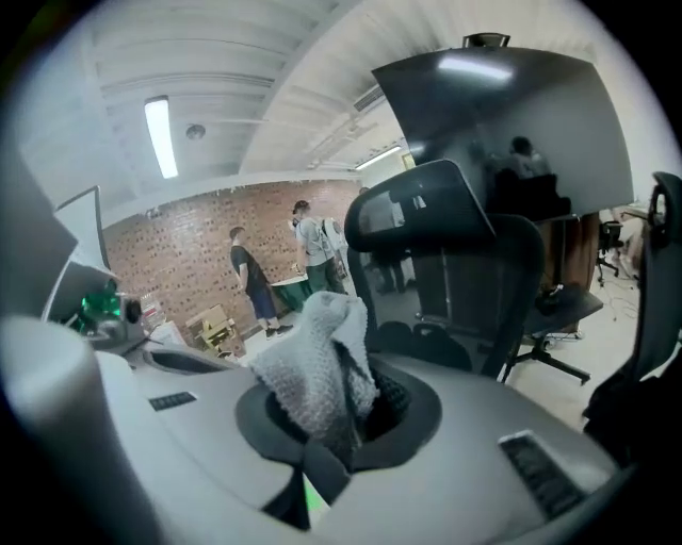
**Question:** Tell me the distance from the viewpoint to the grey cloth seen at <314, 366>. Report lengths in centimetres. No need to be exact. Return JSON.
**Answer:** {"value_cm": 8}

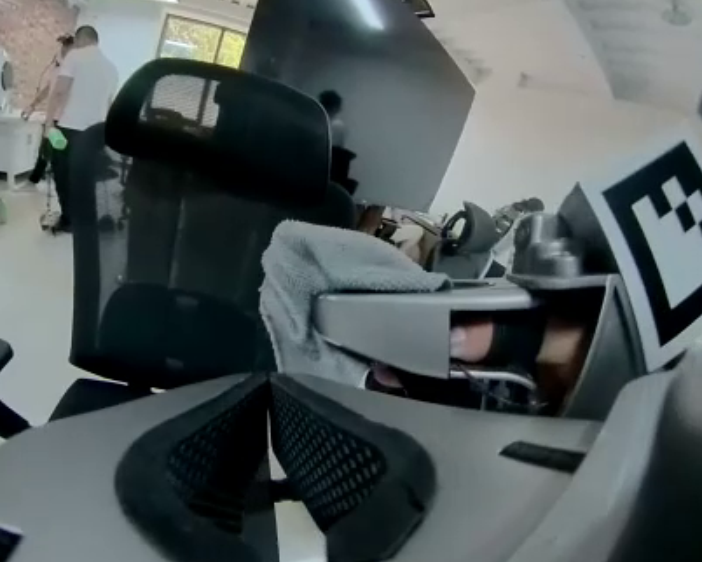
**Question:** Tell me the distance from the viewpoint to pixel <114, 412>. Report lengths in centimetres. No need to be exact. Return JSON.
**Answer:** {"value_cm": 6}

